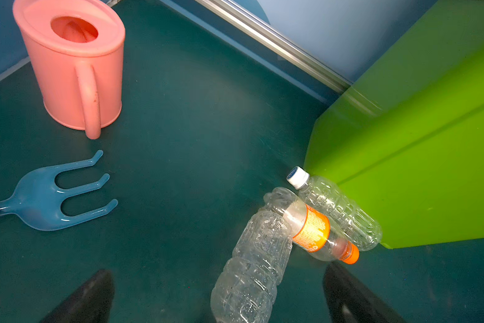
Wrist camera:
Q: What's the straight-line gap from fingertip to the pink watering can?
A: approx. 0.264 m
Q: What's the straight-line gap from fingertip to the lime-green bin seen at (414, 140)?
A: approx. 0.312 m
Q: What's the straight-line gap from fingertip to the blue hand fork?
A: approx. 0.225 m
